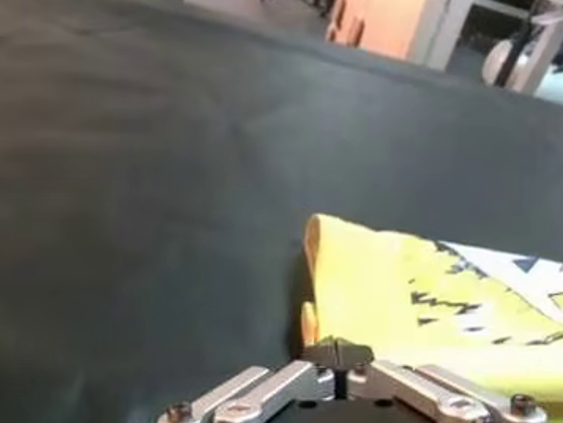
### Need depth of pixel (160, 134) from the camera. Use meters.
About 0.361 meters

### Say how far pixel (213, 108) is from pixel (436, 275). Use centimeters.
About 21.7 centimeters

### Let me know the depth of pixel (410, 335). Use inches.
About 10.5 inches

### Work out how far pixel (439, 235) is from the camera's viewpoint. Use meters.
About 0.348 meters

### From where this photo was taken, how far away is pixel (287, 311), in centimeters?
About 26.4 centimeters

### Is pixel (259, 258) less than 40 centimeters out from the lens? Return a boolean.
True

